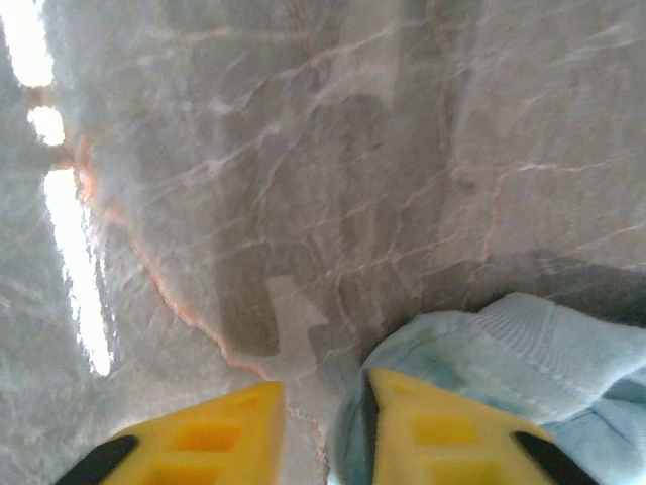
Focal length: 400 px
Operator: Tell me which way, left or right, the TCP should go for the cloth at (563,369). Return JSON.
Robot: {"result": "right"}
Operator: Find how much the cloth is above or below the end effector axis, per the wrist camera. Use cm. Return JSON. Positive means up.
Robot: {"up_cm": 1.1}
